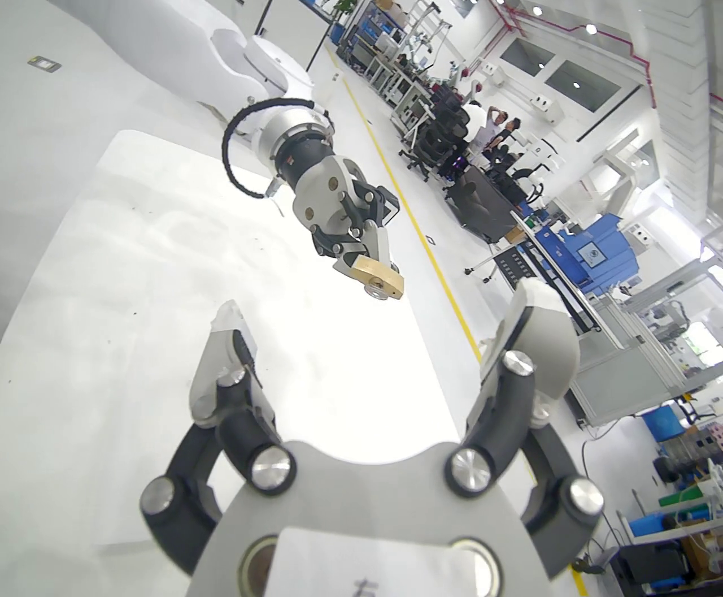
Which is closer to where the photo was taken from, point (146, 236) or point (107, 86)?
A) point (107, 86)
B) point (146, 236)
B
Estimate the distance from the camera to point (326, 295).
A) 4.2 m
B) 1.0 m
C) 0.5 m
D) 2.1 m
C
From this vantage point, how far off is point (85, 170)?
A) 1.1 m
B) 1.7 m
C) 0.7 m
D) 0.4 m
A
If I'm looking through this camera, how far away is point (157, 129)?
A) 1.5 m
B) 1.0 m
A
depth from camera for point (453, 219)
A) 2.7 m
B) 4.0 m
B
